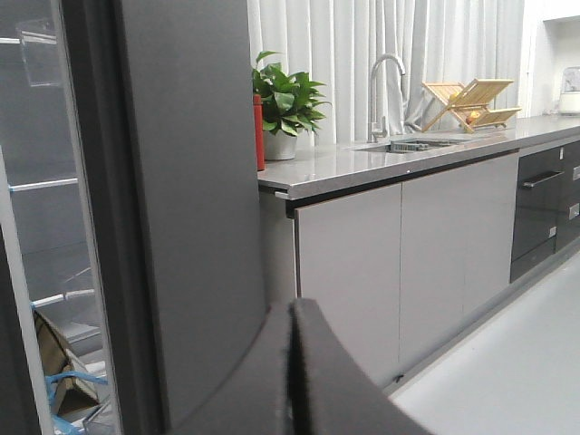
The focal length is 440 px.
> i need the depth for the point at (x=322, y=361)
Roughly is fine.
Roughly 3 inches.
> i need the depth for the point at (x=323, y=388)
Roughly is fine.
Roughly 3 inches.
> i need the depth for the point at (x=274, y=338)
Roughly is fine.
Roughly 4 inches.
